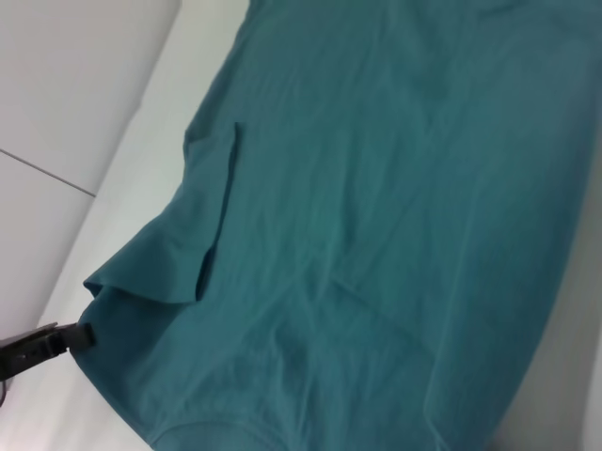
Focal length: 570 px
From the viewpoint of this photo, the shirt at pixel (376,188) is 36.1 cm away.
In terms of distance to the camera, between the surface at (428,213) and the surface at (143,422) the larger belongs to the surface at (143,422).
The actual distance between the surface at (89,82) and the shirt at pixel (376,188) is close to 71.0 cm.
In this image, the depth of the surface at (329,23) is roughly 50.8 cm.
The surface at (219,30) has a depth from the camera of 76.7 cm.
